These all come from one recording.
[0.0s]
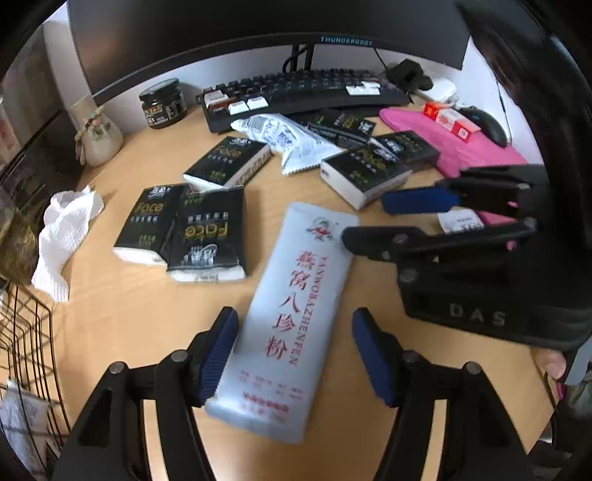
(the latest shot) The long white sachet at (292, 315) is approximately 46 millimeters in width.
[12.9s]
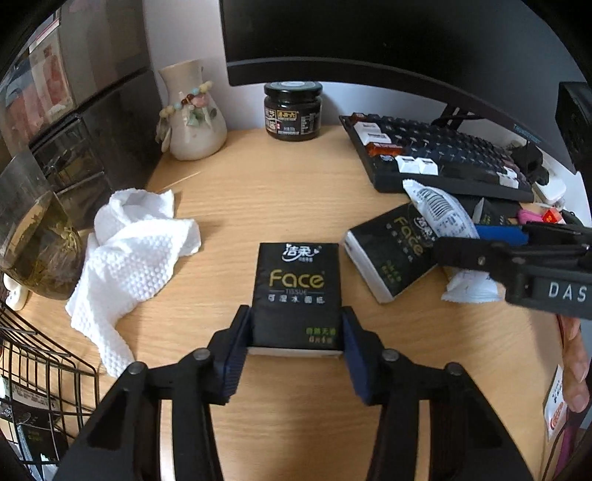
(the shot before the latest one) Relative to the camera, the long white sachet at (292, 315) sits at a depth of 118 millimeters.
